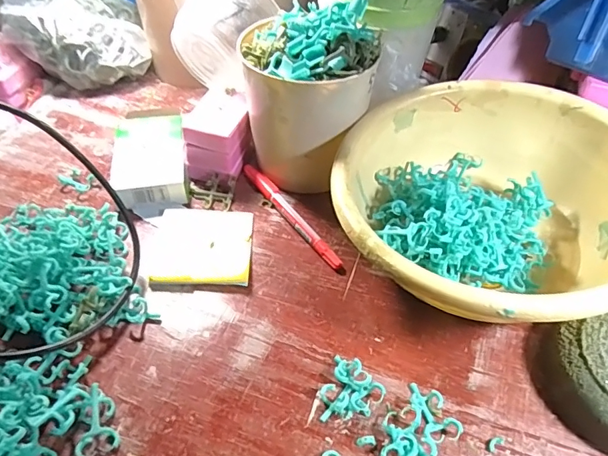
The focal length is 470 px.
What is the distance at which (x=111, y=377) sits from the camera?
1.001 feet

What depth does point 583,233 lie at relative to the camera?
0.381 metres

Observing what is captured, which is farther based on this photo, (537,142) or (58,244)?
(537,142)

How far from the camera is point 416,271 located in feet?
0.941

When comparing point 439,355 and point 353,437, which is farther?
point 439,355

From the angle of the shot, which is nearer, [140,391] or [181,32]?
[140,391]

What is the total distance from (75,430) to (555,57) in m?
0.452

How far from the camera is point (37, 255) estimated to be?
315 millimetres

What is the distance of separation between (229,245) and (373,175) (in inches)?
5.29

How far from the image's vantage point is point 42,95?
51.9 cm

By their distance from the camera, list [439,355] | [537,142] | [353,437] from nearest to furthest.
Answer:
1. [353,437]
2. [439,355]
3. [537,142]

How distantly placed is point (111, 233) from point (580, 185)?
0.383 meters

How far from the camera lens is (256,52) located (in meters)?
0.369

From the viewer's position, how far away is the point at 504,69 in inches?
17.19

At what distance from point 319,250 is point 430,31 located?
236mm

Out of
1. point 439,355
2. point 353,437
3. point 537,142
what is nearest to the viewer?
point 353,437

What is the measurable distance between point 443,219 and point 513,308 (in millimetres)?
94

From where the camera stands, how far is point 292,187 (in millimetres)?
432

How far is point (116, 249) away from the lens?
372mm

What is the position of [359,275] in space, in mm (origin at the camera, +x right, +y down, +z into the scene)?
(44, 38, 372)

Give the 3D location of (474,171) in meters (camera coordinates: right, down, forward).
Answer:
(0.158, -0.052, 0.439)

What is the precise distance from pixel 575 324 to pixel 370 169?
188 mm

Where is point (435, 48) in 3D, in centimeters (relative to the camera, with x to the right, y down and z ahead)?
(15.3, -20.9, 55.0)
